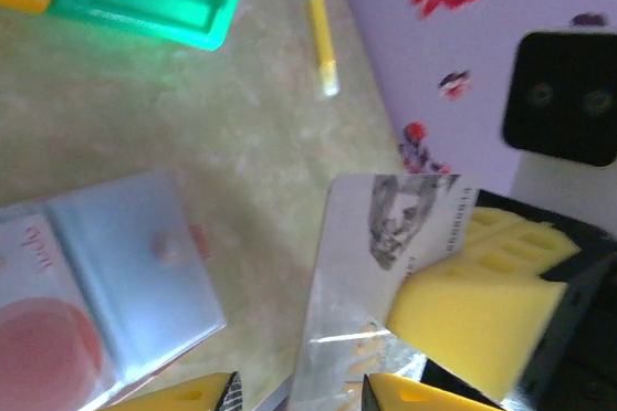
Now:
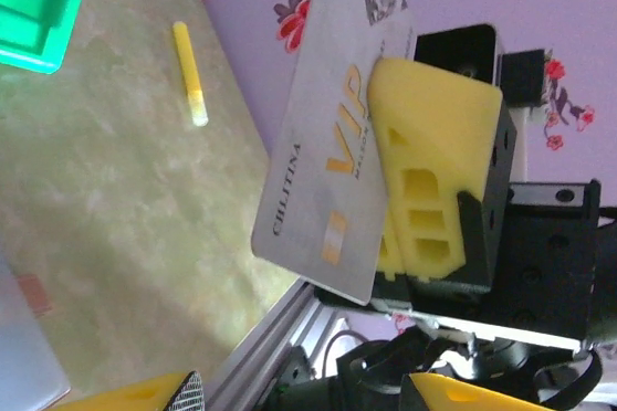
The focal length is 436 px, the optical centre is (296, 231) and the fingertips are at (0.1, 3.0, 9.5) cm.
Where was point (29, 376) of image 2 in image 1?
[193, 311]
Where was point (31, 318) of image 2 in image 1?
[198, 262]
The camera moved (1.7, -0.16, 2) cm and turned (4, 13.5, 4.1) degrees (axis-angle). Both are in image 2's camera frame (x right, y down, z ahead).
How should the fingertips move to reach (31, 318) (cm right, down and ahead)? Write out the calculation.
Same point in image 1: (198, 262)
Lens distortion: small
With the camera's turn undone = (198, 262) rotated by (-4, -13.5, -4.1) degrees = (84, 309)
Shift in x = 84 − 31 = 53 px
Pixels from centre = 84 − 296 = -212 px
Depth = (focal length × move right − pixels from centre × move ahead) ÷ shift = (436 × 1.7 − (-212) × 2) ÷ 53 = (741.2 − (-424)) ÷ 53 = 1165.2 ÷ 53 = 22.0 cm
Right of the camera ≈ -13.6 cm
Down from the camera ≈ 4.4 cm
Offset = (right, down, depth) − fingertips = (-13.6, 4.4, 22.0) − (0.1, 3.0, 9.5) = (-13.7, 1.4, 12.5) cm
If I closed now, would that point be between the fingertips? no
